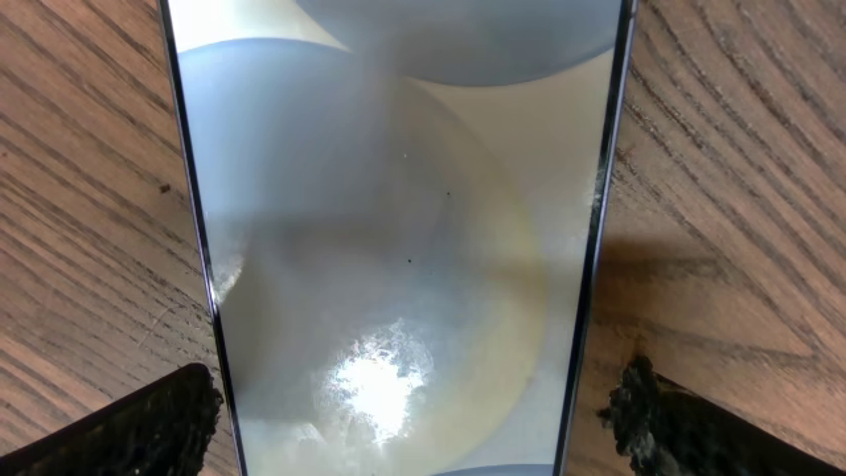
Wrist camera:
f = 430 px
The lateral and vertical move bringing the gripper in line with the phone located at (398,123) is 0.3 cm left and 5.8 cm up.
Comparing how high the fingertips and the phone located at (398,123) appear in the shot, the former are lower.
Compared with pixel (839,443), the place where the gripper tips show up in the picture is higher.
